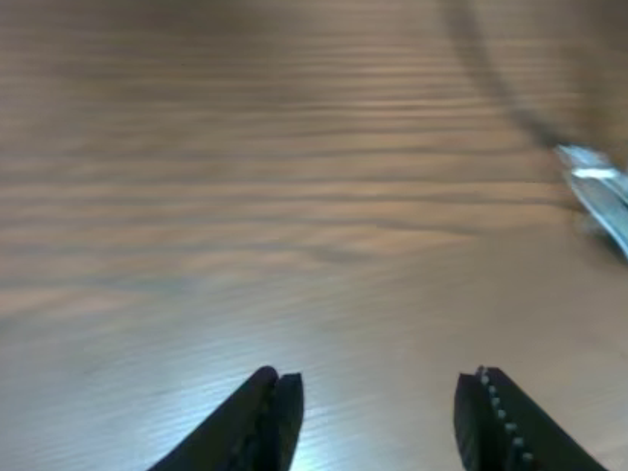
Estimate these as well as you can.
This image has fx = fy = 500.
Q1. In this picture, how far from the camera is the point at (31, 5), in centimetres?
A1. 24.8

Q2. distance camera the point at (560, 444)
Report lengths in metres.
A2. 0.063

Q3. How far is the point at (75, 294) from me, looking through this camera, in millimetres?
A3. 252

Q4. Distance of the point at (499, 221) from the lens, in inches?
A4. 12.3

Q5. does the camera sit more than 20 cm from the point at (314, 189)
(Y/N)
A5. Y

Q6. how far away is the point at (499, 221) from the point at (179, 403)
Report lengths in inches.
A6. 8.5

